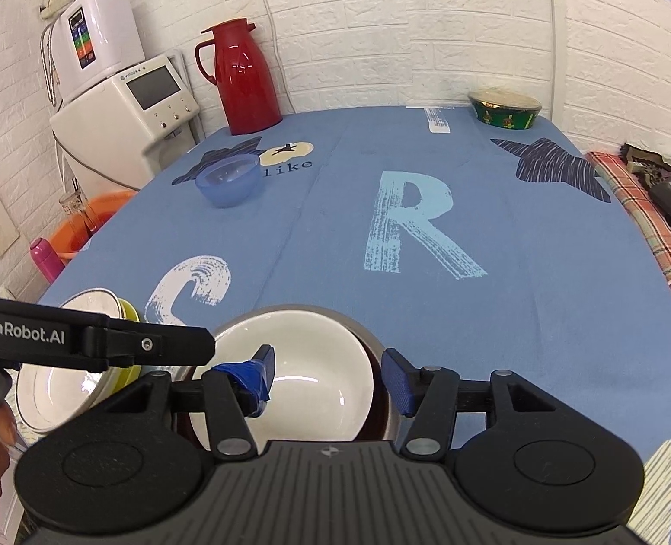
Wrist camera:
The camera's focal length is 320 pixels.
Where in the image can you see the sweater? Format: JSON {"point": null}
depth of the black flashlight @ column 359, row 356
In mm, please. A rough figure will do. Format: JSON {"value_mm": null}
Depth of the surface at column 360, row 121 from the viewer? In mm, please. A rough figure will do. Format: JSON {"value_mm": 630}
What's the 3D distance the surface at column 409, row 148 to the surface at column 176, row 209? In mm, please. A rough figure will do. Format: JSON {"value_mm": 390}
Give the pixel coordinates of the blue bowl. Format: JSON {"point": [230, 180]}
